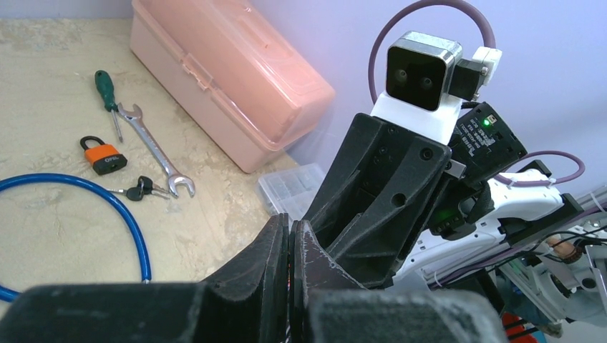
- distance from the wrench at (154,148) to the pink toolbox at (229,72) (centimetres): 19.7
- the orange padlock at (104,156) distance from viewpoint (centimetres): 47.2
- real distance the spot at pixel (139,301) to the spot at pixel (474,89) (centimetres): 20.9
